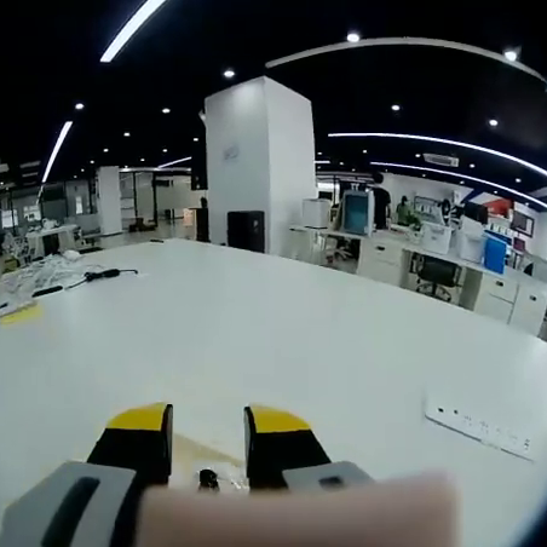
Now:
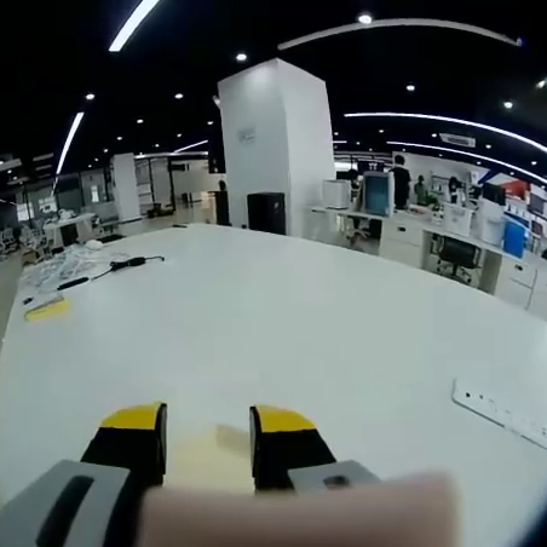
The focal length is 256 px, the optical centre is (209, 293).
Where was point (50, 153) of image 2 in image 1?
[37, 160]
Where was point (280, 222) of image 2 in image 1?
[259, 240]
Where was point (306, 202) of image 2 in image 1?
[286, 221]
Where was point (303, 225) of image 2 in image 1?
[282, 244]
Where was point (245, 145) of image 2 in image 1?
[228, 163]
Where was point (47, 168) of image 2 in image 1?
[33, 176]
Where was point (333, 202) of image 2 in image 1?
[313, 221]
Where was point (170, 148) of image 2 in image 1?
[154, 163]
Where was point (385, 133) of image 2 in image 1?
[368, 153]
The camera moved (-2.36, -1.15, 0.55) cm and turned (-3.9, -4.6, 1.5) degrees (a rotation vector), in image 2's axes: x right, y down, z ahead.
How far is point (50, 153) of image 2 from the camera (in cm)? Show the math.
Same point in image 1: (37, 160)
Lens distortion: too large to triangulate
Depth ≈ 438.5 cm
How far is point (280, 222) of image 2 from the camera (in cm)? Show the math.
Same point in image 1: (259, 240)
Lens distortion: small
Without the rotation = (259, 240) rotated by (3.9, 4.6, -1.5) degrees = (280, 219)
Disparity in y = 219 - 222 = -3 px, too small to triangulate
Depth ≈ 256.1 cm
